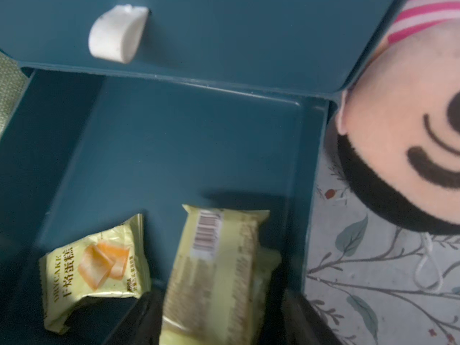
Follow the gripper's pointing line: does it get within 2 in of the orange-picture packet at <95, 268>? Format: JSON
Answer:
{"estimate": false}
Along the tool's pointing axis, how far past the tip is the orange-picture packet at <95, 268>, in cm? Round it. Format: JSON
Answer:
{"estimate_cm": 5}
